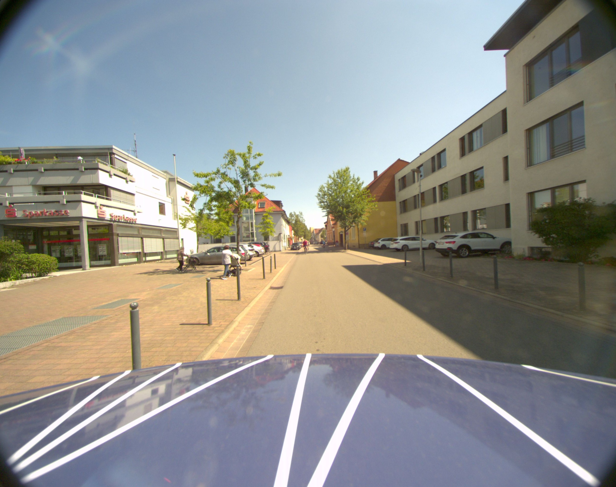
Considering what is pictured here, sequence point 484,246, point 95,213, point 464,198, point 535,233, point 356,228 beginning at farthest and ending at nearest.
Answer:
point 356,228, point 464,198, point 95,213, point 484,246, point 535,233

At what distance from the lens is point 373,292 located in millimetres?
6766

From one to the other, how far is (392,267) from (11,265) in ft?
64.1

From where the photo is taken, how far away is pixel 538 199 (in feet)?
36.4

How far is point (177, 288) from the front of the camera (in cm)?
862

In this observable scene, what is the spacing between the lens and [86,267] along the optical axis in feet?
46.0

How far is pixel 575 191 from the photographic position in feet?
31.4

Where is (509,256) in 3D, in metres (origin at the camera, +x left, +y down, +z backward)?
(-10.62, 0.55, -11.44)

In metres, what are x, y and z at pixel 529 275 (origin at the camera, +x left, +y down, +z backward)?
(-8.00, 1.06, -7.84)

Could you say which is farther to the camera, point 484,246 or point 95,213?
point 95,213

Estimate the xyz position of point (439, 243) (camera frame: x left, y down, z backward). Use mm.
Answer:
(-8457, -155, -14024)

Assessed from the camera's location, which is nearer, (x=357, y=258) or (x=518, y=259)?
(x=518, y=259)

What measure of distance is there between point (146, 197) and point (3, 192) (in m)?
8.13

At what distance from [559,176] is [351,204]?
1838 centimetres

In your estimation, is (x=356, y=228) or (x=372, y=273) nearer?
(x=372, y=273)

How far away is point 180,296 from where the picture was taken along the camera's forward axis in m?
7.28

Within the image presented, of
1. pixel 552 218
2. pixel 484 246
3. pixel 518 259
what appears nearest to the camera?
pixel 552 218

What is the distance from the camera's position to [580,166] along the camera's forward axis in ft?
29.6

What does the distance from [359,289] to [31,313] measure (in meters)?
9.11

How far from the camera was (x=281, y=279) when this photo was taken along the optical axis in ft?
34.2

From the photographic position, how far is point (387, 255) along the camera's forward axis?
19632 mm

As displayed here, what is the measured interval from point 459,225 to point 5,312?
26328 millimetres

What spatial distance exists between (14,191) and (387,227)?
37.3 meters
